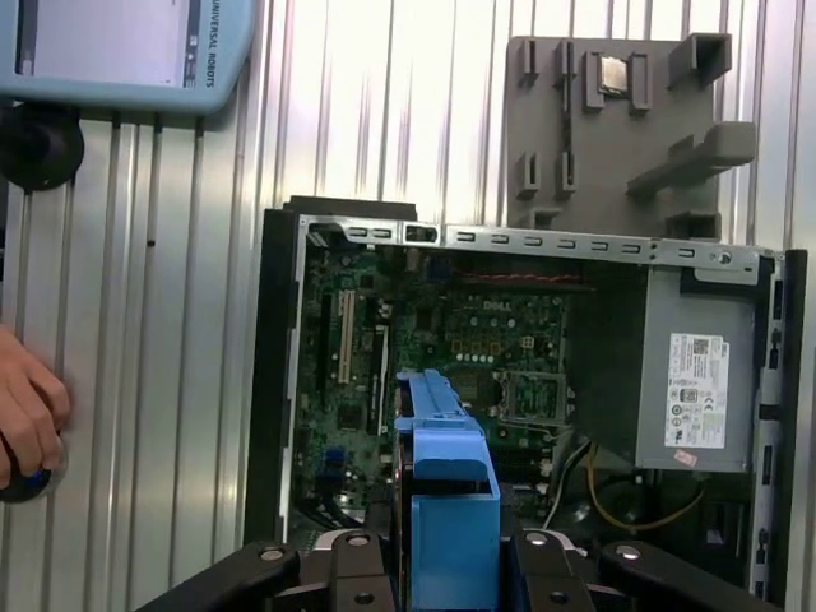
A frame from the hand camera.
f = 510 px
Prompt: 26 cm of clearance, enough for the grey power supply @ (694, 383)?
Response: yes

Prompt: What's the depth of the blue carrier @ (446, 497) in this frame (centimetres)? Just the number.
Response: 12.3

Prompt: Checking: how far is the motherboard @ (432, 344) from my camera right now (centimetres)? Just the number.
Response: 48.2

